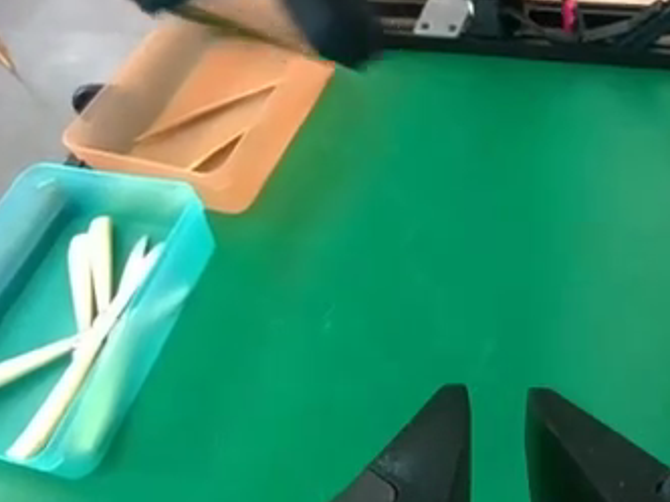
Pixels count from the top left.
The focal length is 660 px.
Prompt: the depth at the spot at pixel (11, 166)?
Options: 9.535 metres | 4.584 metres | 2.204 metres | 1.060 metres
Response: 2.204 metres

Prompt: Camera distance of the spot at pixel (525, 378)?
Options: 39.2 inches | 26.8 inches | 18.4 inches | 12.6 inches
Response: 18.4 inches

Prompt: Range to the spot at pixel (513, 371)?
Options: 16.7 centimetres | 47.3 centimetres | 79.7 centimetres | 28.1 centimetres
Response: 47.3 centimetres

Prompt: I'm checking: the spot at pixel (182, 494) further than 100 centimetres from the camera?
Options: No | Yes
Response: No

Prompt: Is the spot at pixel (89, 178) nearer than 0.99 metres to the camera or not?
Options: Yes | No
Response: Yes

